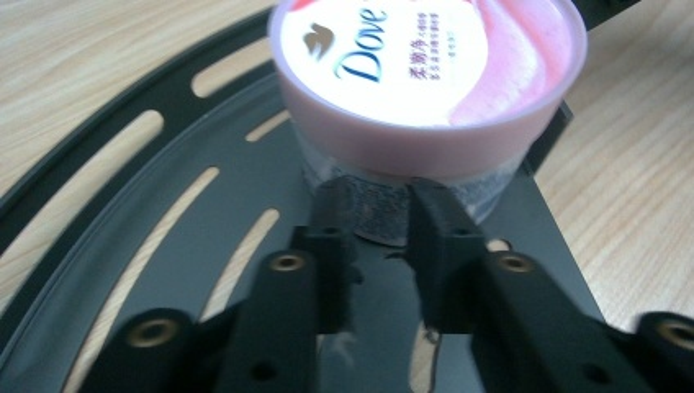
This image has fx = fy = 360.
From the camera's viewpoint, the closer of the surface at (x=383, y=230) and the surface at (x=46, y=20) is the surface at (x=383, y=230).
Seen from the camera, of the plate at (x=164, y=205) and the surface at (x=193, y=356) the further one is the plate at (x=164, y=205).
The range from the camera to the surface at (x=563, y=185) is 158 millimeters.
